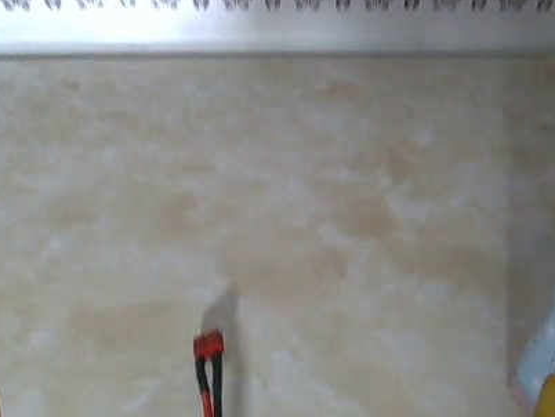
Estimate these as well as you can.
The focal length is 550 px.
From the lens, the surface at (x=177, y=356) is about 0.249 m away.
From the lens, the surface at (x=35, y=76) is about 0.426 m away.
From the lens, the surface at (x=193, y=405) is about 0.233 m away.
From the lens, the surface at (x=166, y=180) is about 0.341 m away.
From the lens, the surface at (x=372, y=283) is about 0.288 m away.
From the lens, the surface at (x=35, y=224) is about 0.307 m away.
